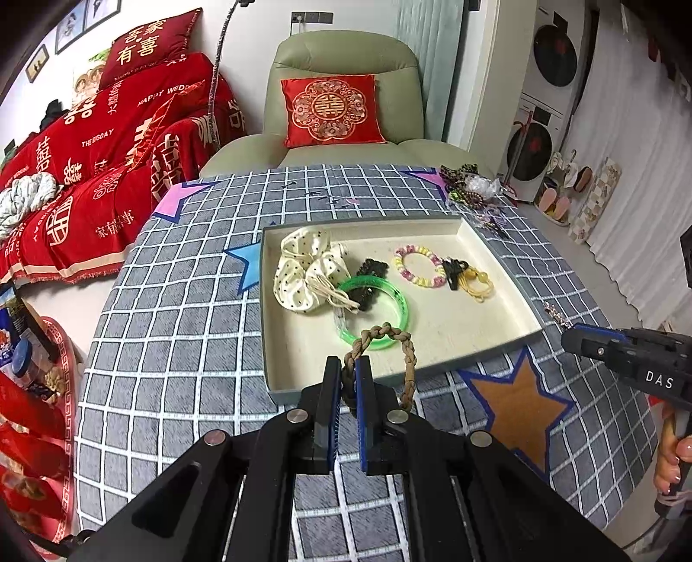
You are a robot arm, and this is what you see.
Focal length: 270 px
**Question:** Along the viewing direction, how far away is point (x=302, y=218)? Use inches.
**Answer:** About 15.2 in.

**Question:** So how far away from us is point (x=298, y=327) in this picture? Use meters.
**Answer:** About 0.258 m.

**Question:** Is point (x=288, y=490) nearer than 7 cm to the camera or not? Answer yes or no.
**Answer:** Yes.

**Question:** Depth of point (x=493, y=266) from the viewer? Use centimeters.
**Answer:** About 32.1 cm.

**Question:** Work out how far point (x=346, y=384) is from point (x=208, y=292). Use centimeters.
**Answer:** About 23.5 cm.

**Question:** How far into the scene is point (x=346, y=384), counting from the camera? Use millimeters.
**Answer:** About 121 mm.

